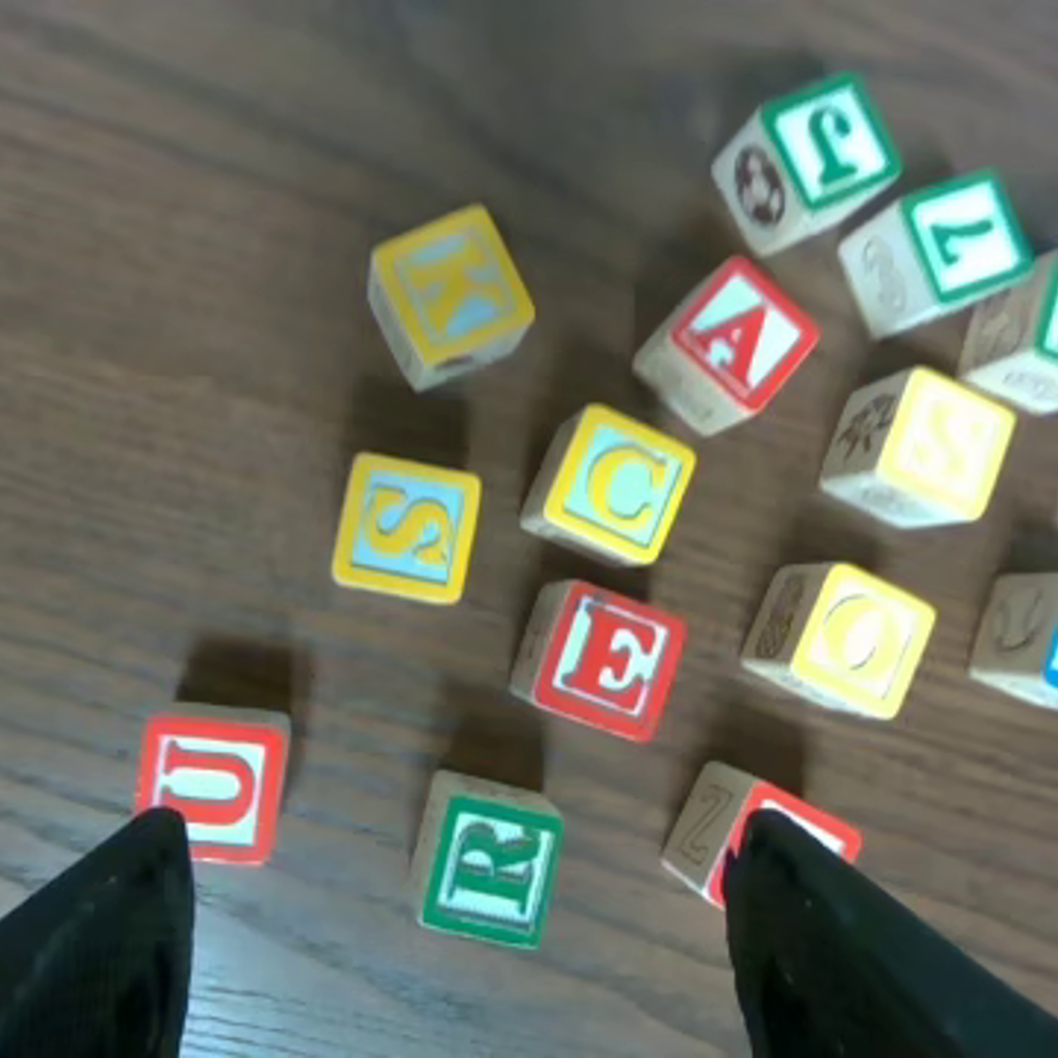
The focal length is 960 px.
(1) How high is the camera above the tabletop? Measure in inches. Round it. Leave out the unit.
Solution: 10
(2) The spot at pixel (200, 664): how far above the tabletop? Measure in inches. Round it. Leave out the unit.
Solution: 0
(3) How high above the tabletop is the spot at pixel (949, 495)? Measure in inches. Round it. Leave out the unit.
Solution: 1
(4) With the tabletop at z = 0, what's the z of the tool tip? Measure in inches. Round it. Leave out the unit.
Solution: 6
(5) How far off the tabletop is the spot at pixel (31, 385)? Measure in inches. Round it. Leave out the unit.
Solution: 0
